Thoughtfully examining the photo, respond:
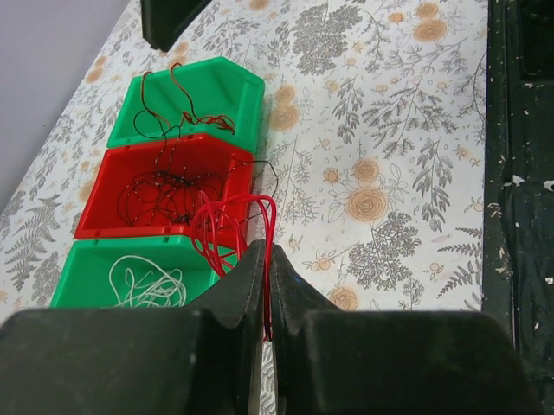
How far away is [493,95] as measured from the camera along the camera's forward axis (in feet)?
1.200

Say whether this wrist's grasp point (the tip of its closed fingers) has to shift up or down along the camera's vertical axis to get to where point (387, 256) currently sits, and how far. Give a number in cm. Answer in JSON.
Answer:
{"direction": "down", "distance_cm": 2.6}

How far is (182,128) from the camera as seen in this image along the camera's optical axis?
1.267ft

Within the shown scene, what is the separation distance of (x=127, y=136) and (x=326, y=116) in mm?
257

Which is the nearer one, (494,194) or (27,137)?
(494,194)

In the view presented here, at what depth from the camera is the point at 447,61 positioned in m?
0.403

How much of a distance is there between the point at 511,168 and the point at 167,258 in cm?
35.7

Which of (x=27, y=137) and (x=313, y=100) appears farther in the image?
(x=27, y=137)

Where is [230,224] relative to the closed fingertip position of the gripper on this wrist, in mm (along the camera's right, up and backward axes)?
(-39, 4, -197)

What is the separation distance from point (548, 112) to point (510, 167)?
0.240 ft

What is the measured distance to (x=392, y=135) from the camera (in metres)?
0.384

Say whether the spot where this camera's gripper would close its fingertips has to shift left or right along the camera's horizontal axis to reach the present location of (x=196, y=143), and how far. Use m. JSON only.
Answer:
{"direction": "left", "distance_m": 0.080}

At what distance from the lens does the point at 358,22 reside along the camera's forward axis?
48.4cm

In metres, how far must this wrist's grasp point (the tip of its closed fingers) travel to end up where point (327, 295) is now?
0.199

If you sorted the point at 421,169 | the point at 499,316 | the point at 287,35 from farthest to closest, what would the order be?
1. the point at 287,35
2. the point at 421,169
3. the point at 499,316

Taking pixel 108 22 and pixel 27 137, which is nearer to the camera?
pixel 27 137

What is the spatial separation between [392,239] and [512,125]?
174mm

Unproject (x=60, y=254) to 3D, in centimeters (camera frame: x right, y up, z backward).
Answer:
(-29.8, -6.2, -47.7)

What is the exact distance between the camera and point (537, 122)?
0.338 meters

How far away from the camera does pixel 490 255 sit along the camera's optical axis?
0.991 feet

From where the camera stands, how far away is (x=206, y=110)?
19.68 inches

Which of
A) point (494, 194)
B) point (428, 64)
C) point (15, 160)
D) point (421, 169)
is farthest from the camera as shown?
point (15, 160)

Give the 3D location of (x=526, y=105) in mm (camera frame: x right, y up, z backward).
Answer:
(268, 109, -350)

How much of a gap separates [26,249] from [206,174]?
31.4cm

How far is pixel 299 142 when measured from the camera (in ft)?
1.387

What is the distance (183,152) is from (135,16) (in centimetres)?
51.6

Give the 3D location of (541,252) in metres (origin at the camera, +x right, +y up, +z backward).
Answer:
(0.233, -0.036, -0.288)
